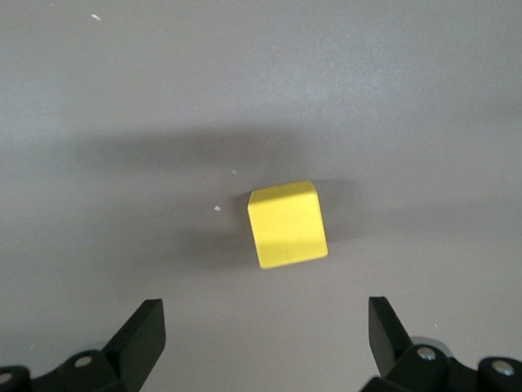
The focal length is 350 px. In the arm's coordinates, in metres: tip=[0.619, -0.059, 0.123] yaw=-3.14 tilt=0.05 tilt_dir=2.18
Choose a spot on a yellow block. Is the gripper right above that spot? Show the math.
Yellow block: pixel (284, 212)
Spot straight below the gripper: (270, 242)
Error right in the picture ≈ 0.011 m
Error up in the picture ≈ 0.021 m
Picture right, in the arm's axes = (cos(yaw), sin(yaw)) = (cos(-3.14), sin(-3.14)) = (-1.000, -0.002)
Picture up, in the arm's axes = (-sin(yaw), cos(yaw)) = (0.002, -1.000)
Move = error right * picture right + error up * picture up = 0.011 * (-1.000, -0.002) + 0.021 * (0.002, -1.000) = (-0.011, -0.021) m
Target = tip + move = (0.619, -0.059) + (-0.011, -0.021) = (0.608, -0.080) m
Length of the move = sqrt((-0.011)^2 + (-0.021)^2) = 0.024 m
Lined up (within 0.02 m)? 0.024 >= 0.02, so no
